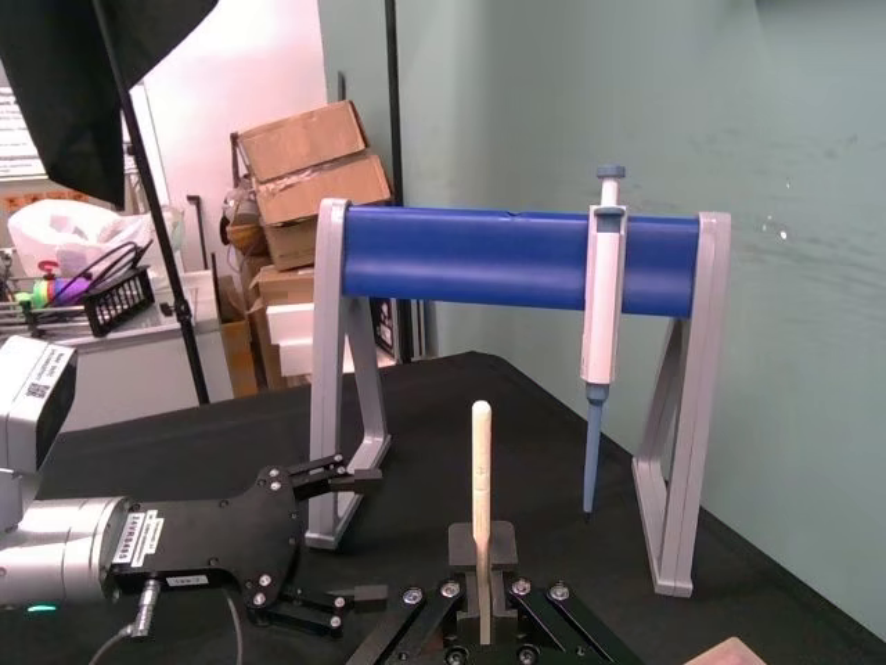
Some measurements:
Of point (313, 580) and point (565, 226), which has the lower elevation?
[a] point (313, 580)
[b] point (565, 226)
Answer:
a
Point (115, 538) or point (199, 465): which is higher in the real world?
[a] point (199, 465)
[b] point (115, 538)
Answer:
b
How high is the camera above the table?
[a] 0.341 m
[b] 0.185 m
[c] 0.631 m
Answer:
a
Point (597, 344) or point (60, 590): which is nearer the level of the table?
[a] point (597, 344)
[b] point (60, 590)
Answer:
b
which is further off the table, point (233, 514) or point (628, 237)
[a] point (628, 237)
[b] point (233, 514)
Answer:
a
